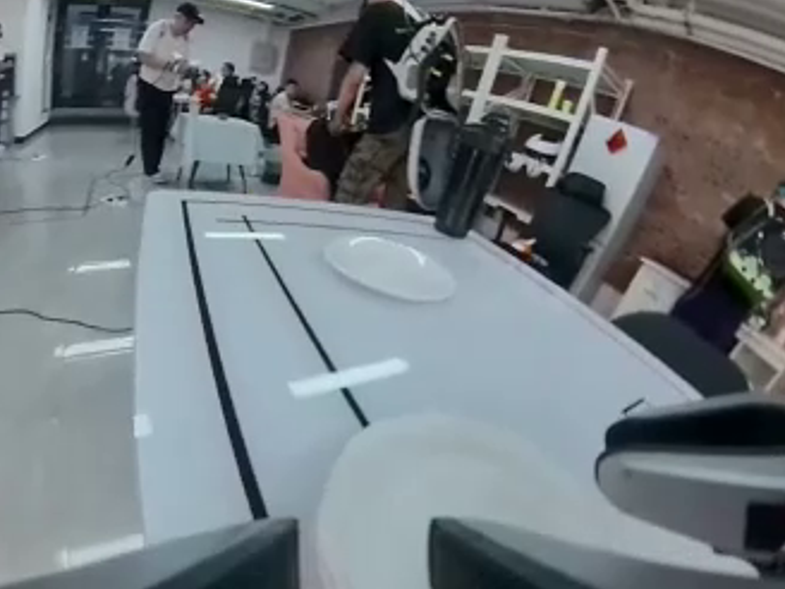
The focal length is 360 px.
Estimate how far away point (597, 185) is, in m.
2.117
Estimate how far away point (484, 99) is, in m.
2.720
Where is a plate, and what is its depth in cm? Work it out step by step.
Location: (379, 264)
Edge pixels: (328, 247), (453, 288)
Span in the image = √((453 - 328)² + (288 - 247)²) = 132 px
Actual span ≈ 15.1 cm
Depth = focal length × actual span / span in the image = 360 × 15.1 / 132 = 41.2 cm
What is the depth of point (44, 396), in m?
1.008
